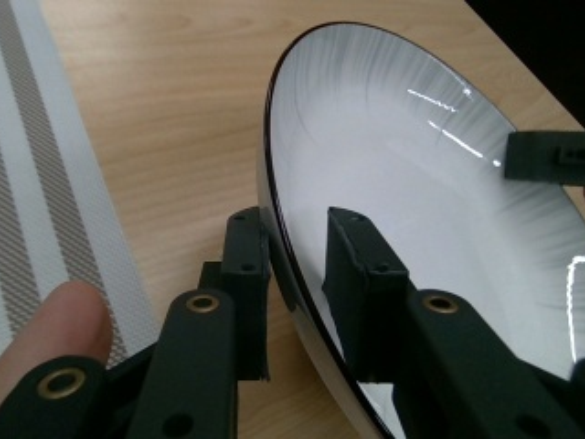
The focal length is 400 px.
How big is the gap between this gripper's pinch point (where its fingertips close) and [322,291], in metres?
0.015

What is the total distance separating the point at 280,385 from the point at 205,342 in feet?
0.384

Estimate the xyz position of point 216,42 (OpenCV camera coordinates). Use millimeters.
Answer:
(-51, -118, 261)

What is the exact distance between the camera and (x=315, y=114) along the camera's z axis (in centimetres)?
15.5

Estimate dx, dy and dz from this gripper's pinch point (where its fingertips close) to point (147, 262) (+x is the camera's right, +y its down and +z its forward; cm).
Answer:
(-6.3, 1.1, 5.2)

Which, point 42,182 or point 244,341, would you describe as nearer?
point 244,341

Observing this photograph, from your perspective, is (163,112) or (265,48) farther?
(265,48)

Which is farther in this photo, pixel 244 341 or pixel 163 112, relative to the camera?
pixel 163 112

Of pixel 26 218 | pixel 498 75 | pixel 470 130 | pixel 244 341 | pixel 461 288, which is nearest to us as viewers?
pixel 244 341

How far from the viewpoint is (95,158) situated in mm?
180

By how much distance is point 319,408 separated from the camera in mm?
167

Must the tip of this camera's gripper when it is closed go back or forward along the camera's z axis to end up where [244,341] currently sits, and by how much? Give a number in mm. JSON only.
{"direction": "back", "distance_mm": 35}

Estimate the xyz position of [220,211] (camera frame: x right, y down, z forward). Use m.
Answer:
(-0.036, -0.004, 0.195)

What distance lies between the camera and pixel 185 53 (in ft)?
0.797

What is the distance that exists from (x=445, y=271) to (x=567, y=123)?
358 millimetres

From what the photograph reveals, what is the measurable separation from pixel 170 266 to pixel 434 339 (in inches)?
5.12

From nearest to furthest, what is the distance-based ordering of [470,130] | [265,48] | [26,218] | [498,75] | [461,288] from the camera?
1. [26,218]
2. [461,288]
3. [470,130]
4. [265,48]
5. [498,75]

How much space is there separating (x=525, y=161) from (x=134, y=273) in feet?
0.611

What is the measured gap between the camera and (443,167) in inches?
7.83

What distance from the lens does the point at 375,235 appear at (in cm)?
9.1

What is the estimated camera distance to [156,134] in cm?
20.2

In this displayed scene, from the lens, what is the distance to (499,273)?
7.67 inches

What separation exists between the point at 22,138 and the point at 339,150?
141 millimetres

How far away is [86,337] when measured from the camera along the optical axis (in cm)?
7.7

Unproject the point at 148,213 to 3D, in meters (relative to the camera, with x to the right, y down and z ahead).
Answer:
(-0.066, -0.003, 0.177)

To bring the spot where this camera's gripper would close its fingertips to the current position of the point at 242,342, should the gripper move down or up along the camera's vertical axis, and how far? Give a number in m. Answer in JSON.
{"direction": "down", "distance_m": 0.017}

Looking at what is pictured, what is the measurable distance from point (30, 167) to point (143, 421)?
0.521ft
